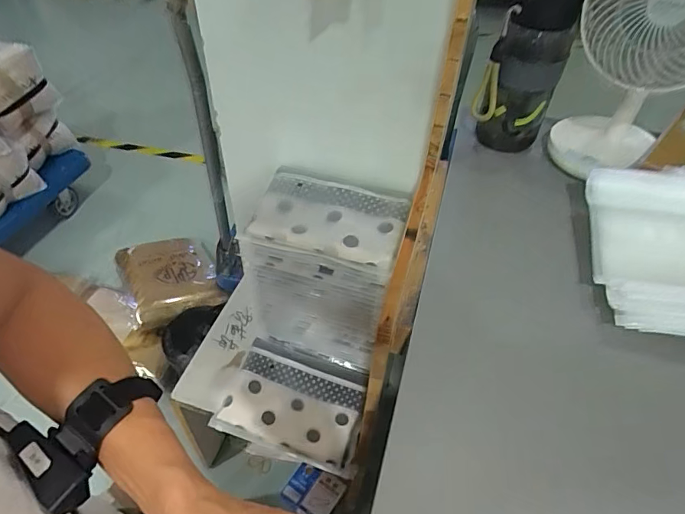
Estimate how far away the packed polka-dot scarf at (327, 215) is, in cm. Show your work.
Opposite edges: (261, 198), (400, 238)
Physical span ≈ 20.8 cm
Apparent span = sqrt((400 - 261)^2 + (238 - 198)^2) = 145 px
Focal length ≈ 460 px
Depth = focal length * physical span / apparent span = 460 * 20.8 / 145 = 66.0 cm
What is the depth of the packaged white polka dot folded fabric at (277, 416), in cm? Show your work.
Opposite edges: (227, 384), (356, 441)
Physical span ≈ 23.1 cm
Apparent span = sqrt((356 - 227)^2 + (441 - 384)^2) = 141 px
Depth = focal length * physical span / apparent span = 460 * 23.1 / 141 = 75.4 cm
